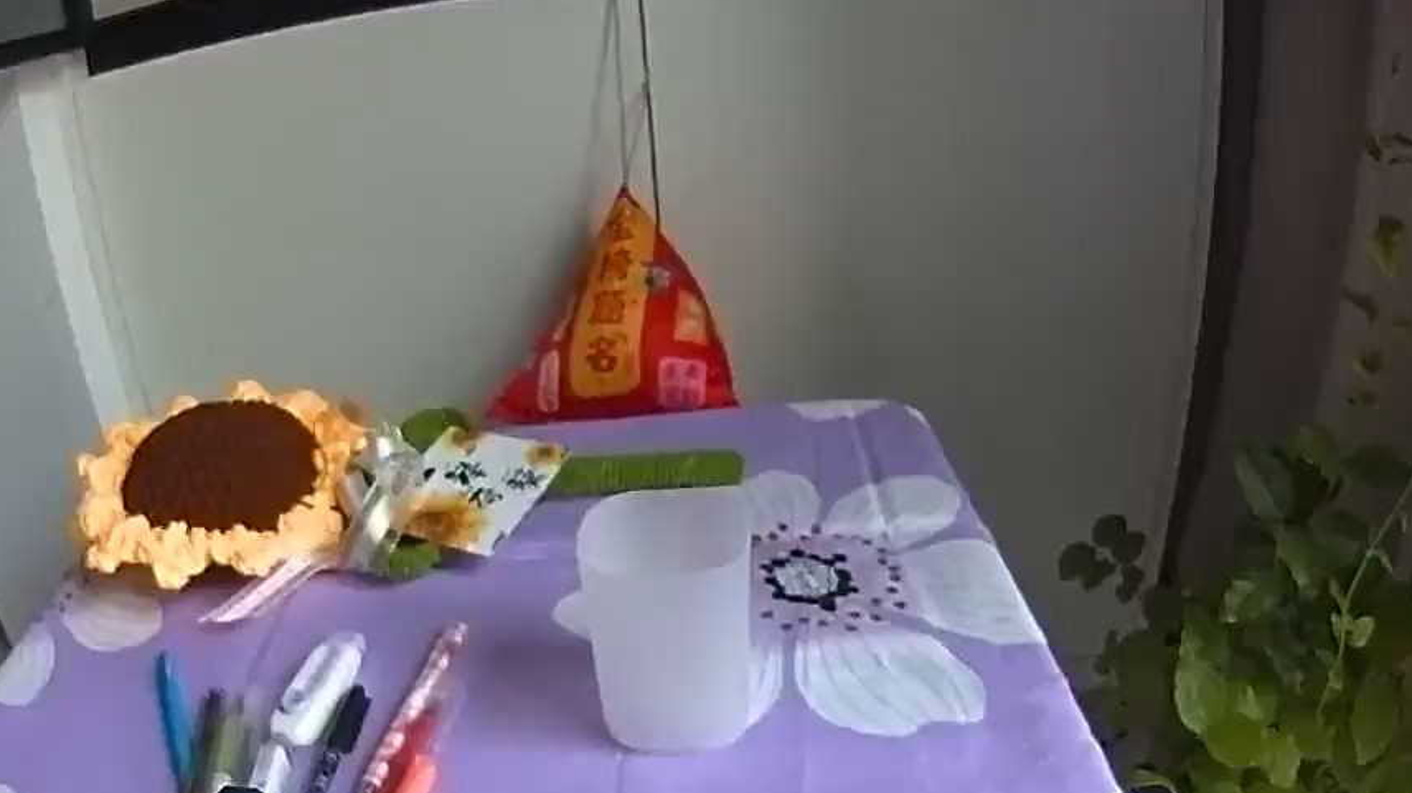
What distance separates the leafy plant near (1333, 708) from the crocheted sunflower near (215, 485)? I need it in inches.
28.9 inches
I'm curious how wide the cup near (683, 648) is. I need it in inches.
2.6 inches
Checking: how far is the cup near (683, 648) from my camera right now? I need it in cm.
40.1 centimeters
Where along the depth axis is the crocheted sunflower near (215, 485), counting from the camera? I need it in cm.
55.3 centimeters
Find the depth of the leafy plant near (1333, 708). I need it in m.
0.585 meters
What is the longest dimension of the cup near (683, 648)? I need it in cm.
11.2 centimeters
